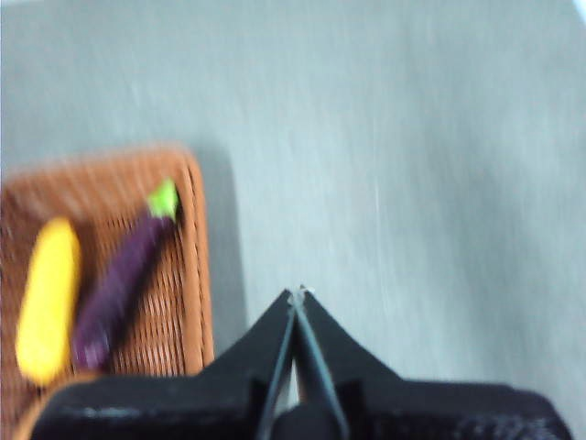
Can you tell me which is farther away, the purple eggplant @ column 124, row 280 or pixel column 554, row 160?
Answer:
pixel column 554, row 160
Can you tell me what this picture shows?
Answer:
A slightly blurry view from above shows a brown woven basket holding a few vegetable-like items on a grey surface, with a dark gripper at the bottom edge.
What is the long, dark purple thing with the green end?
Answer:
It is an eggplant.
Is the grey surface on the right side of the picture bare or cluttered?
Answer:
Bare, nothing on it
